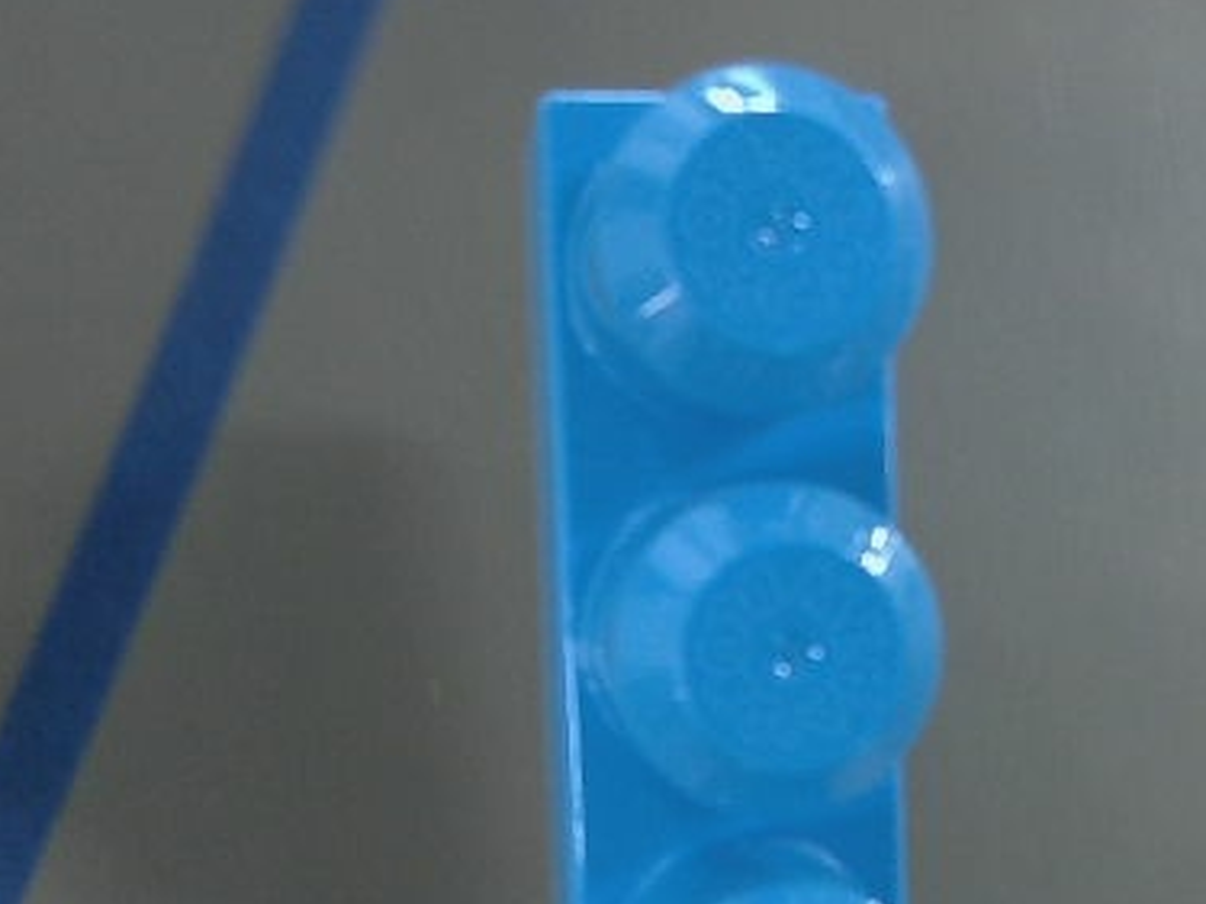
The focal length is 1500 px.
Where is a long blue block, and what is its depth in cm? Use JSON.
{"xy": [738, 230], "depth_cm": 10.8}
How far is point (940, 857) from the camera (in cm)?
20.1
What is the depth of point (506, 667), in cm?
19.1
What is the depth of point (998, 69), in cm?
21.1
